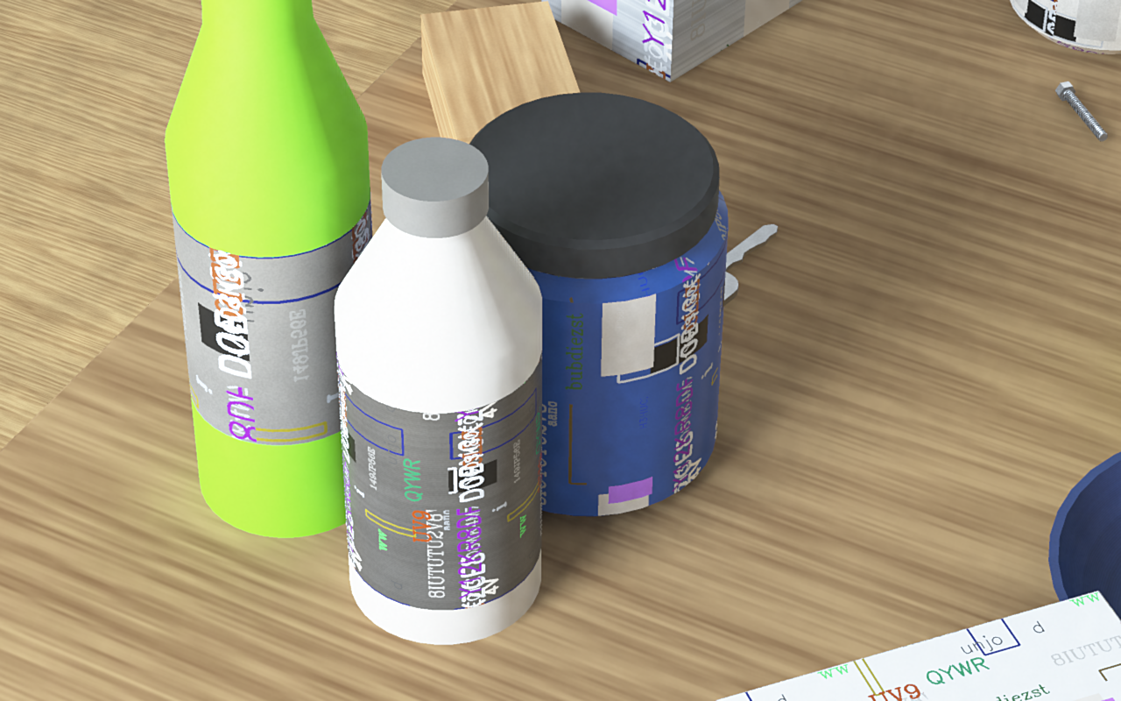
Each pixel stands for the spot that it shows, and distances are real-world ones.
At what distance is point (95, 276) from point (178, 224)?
4.352ft

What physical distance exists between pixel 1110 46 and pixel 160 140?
4.234 feet

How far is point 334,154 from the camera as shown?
2.753ft

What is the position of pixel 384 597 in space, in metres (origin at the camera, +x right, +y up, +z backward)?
(-0.054, -0.076, -0.882)

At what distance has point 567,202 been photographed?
2.855ft

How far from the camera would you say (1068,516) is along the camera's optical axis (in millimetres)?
890

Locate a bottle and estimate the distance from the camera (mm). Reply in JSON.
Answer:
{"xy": [440, 407], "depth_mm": 824}

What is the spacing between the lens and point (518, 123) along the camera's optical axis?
0.901 meters

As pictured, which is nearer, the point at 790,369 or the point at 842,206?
the point at 790,369

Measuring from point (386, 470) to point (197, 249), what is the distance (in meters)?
0.087

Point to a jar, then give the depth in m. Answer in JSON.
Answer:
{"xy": [616, 290], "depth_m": 0.866}

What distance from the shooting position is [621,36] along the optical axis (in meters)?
1.122

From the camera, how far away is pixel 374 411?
83.3 centimetres

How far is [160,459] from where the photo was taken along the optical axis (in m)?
0.950

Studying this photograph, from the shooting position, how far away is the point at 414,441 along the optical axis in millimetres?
833

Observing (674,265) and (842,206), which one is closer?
(674,265)

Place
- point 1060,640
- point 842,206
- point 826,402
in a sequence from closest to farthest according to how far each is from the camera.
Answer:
point 1060,640
point 826,402
point 842,206

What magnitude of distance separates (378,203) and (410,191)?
25.9cm

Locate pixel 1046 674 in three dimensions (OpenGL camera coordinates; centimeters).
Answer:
(13.2, -8.8, -78.3)
